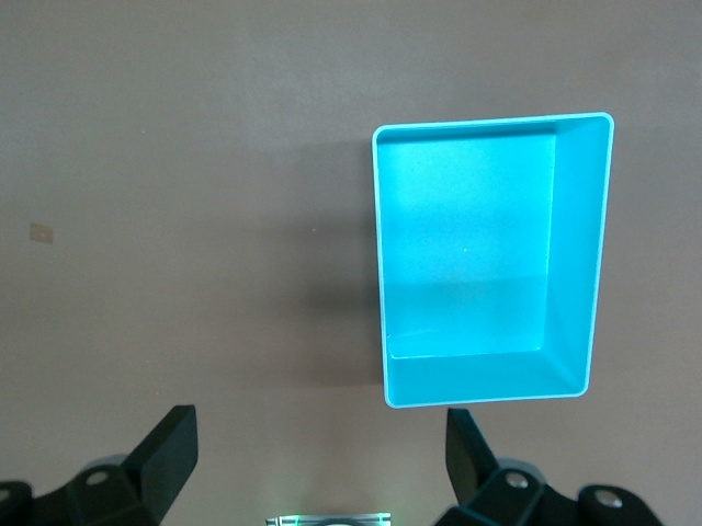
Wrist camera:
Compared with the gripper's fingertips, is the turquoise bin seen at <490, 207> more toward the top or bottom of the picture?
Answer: The turquoise bin seen at <490, 207> is closer to the top edge than the gripper's fingertips.
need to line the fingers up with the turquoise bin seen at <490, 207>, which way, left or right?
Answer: Confirmed: right.
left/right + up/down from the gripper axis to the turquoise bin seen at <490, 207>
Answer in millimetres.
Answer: Shift 188 millimetres to the right and 88 millimetres up.
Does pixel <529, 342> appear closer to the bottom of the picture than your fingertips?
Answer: No.
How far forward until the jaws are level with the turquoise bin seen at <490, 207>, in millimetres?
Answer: About 385 millimetres along the axis.
